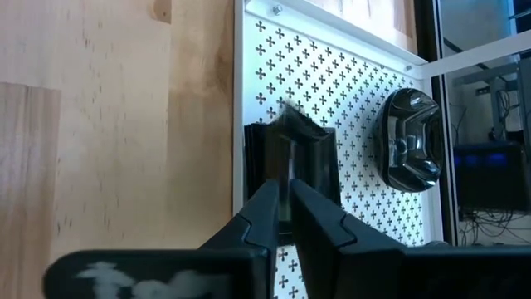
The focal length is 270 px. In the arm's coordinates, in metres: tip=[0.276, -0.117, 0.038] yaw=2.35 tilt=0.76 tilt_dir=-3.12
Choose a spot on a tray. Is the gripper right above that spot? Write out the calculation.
Tray: pixel (333, 75)
Spot straight below the gripper: (234, 193)
Error right in the picture: about 0.084 m
Error up in the picture: about 0.092 m
Picture right, in the arm's axes = (cos(yaw), sin(yaw)) = (cos(2.35), sin(2.35)) = (-0.703, 0.711)
Picture up, in the arm's axes = (-sin(yaw), cos(yaw)) = (-0.711, -0.703)
Move = error right * picture right + error up * picture up = 0.084 * (-0.703, 0.711) + 0.092 * (-0.711, -0.703) = (-0.124, -0.005) m
Goal = tip + move = (0.276, -0.117) + (-0.124, -0.005) = (0.152, -0.122) m
Length of the move = sqrt((-0.124)^2 + (-0.005)^2) = 0.124 m
Lined up (within 0.02 m)? 0.124 >= 0.02, so no
